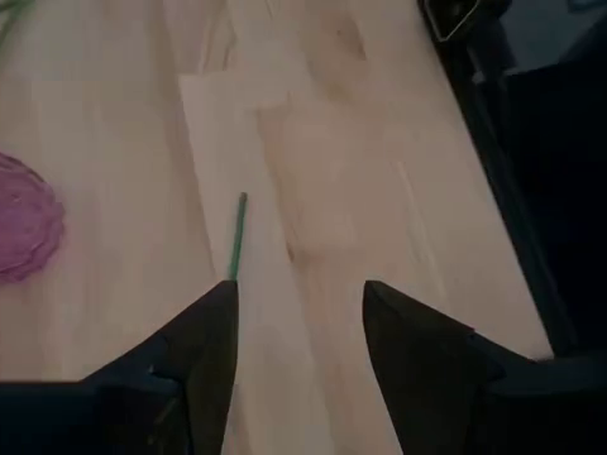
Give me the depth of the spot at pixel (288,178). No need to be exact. 27 cm.
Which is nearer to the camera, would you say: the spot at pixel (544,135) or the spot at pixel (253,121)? The spot at pixel (253,121).
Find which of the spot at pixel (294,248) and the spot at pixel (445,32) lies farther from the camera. The spot at pixel (445,32).
